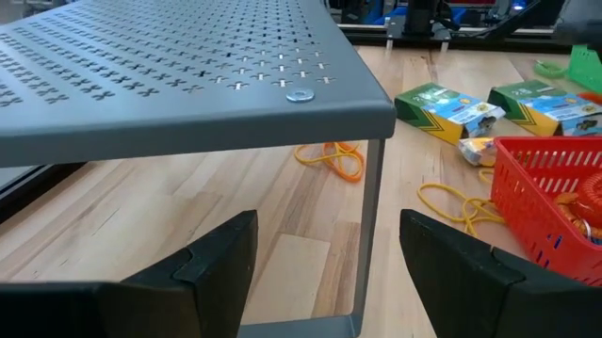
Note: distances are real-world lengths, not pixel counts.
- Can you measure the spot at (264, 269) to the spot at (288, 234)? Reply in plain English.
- Approximately 3.7 cm.
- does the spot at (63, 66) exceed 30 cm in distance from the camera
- No
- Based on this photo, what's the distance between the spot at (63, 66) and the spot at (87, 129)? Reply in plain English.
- 7.2 cm or so.
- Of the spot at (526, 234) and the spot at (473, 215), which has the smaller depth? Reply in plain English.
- The spot at (526, 234) sits closer.
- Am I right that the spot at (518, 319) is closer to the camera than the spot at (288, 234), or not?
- Yes
